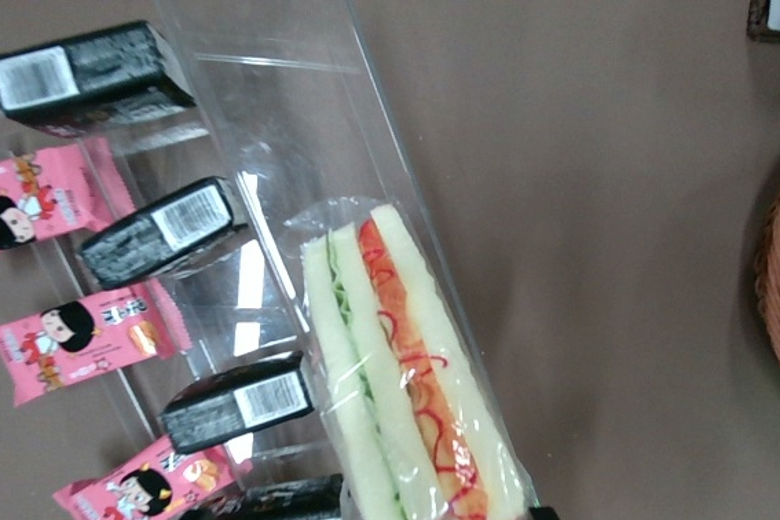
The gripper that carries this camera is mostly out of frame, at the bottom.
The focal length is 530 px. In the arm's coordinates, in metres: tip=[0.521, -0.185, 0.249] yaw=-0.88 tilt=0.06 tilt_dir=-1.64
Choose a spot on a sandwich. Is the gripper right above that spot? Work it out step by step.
Sandwich: at (412, 412)
Going straight down, the gripper lands at: (376, 493)
Error right in the picture ≈ 0.012 m
Error up in the picture ≈ 0.021 m
Picture right, in the arm's axes = (cos(yaw), sin(yaw)) = (cos(-0.88), sin(-0.88)) = (0.637, -0.771)
Picture up, in the arm's axes = (-sin(yaw), cos(yaw)) = (0.771, 0.637)
Move = error right * picture right + error up * picture up = 0.012 * (0.637, -0.771) + 0.021 * (0.771, 0.637) = (0.024, 0.004) m
Target = tip + move = (0.521, -0.185) + (0.024, 0.004) = (0.545, -0.181) m
Length of the move = sqrt(0.024^2 + 0.004^2) = 0.024 m
Lined up (within 0.02 m)? 0.024 >= 0.02, so no
